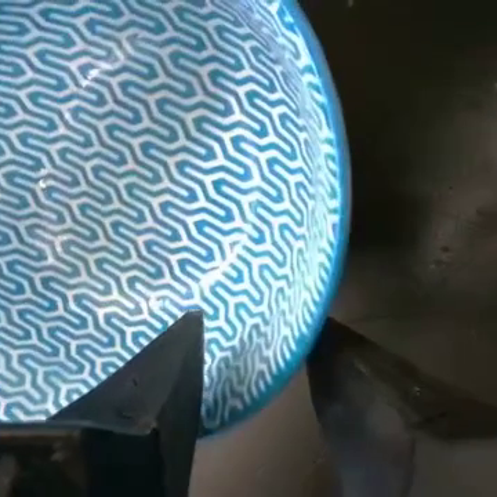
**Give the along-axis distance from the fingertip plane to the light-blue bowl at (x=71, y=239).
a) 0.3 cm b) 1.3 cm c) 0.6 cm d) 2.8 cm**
d)

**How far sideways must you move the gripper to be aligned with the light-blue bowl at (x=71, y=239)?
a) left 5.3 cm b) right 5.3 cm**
a)

